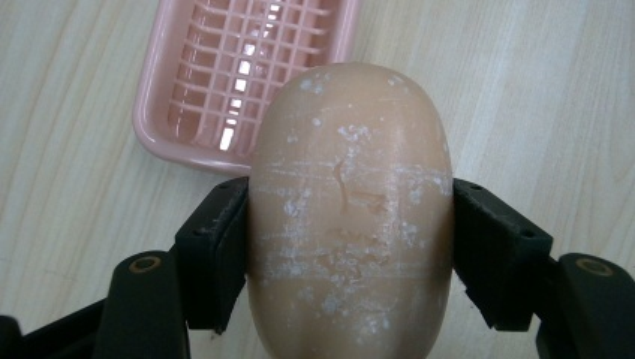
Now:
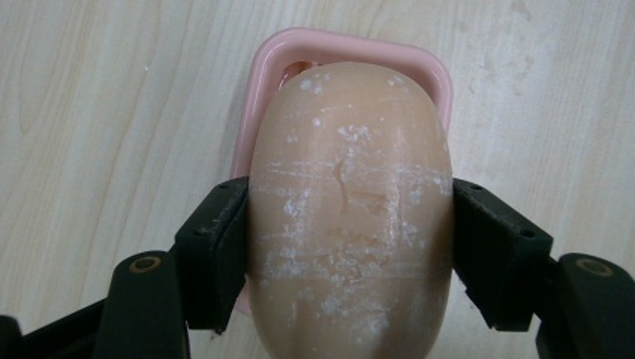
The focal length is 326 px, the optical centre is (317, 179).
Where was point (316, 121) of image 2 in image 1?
moved
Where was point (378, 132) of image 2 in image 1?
moved
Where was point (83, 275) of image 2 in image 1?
[21, 144]
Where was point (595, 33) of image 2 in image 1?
out of view
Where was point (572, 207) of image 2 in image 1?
[499, 96]
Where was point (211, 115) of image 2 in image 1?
out of view
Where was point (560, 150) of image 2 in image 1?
[489, 41]
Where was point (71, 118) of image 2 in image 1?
out of view
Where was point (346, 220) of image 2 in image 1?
moved
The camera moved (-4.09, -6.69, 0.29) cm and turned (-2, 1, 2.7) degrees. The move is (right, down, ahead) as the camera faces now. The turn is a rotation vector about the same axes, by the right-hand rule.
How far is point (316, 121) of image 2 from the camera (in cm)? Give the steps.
In image 1: it moved, so can't triangulate
Estimated depth ≈ 7.8 cm
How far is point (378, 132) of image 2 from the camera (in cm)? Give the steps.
In image 1: it moved, so can't triangulate
Estimated depth ≈ 7.7 cm
